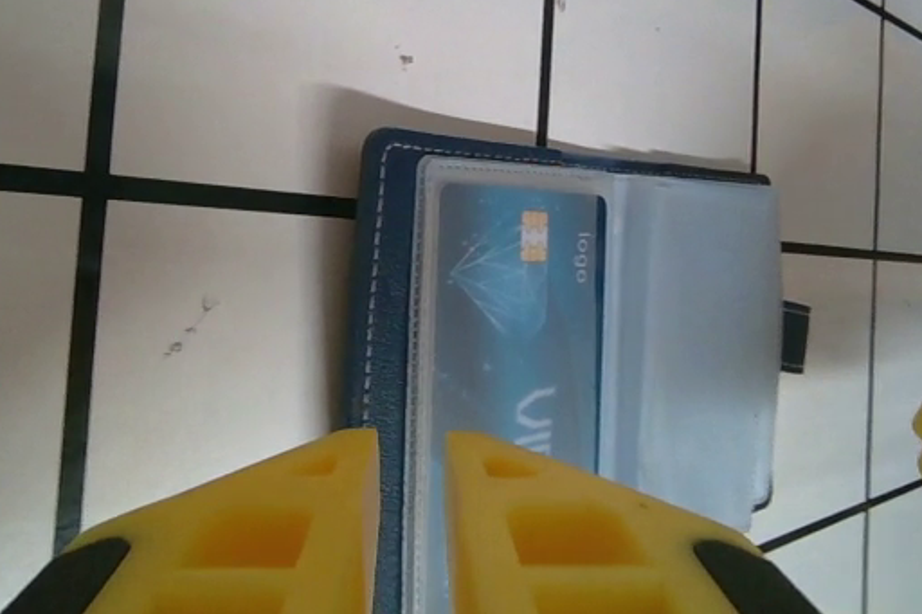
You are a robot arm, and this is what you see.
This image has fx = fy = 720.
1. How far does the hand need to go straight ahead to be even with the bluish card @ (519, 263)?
The axial distance from the jaws to the bluish card @ (519, 263) is 6.1 centimeters.
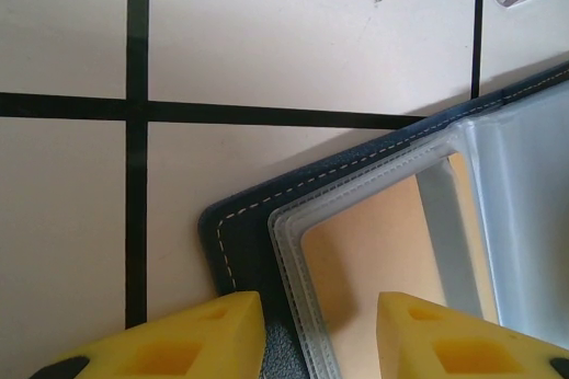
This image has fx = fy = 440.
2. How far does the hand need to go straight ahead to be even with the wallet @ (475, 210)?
The axial distance from the jaws to the wallet @ (475, 210) is 3.7 centimeters.
